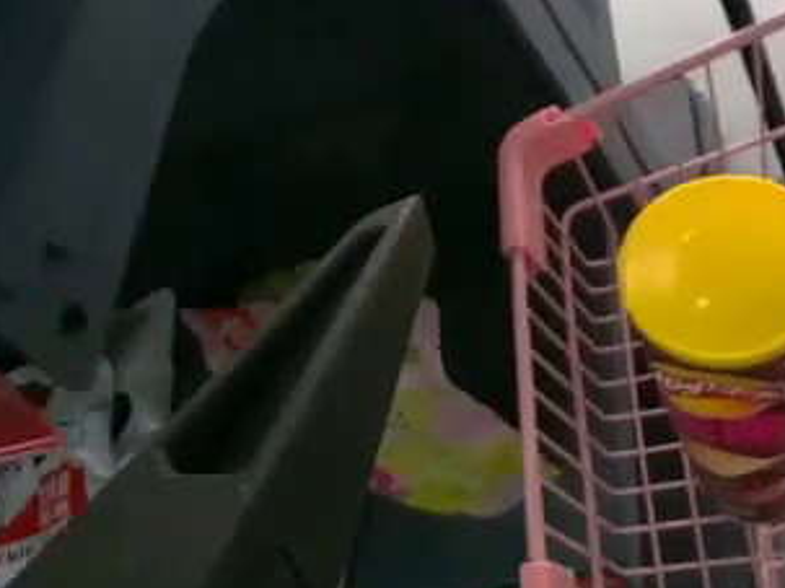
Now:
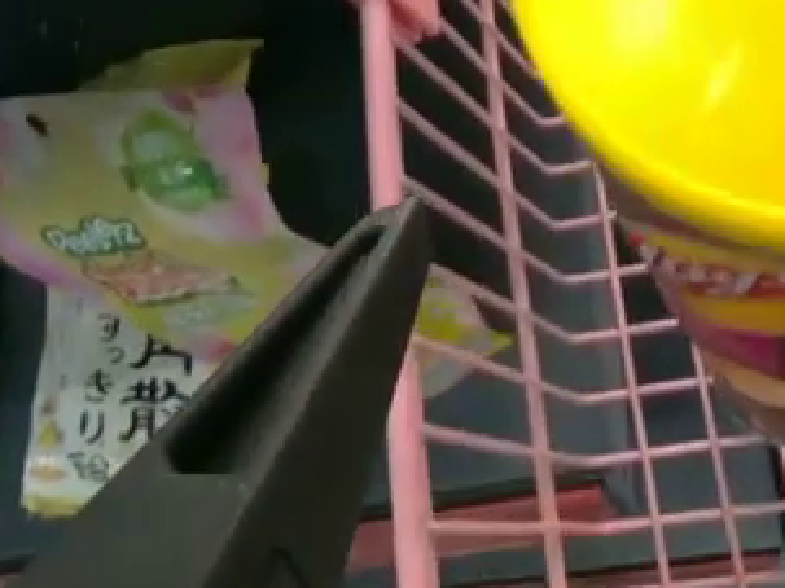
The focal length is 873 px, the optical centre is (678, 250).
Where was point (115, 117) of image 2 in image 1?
hidden
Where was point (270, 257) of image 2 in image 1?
[433, 406]
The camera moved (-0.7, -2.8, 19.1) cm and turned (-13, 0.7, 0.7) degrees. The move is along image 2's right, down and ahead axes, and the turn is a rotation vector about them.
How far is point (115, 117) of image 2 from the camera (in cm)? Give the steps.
Match in image 1: hidden, so can't triangulate
Depth ≈ 27.1 cm
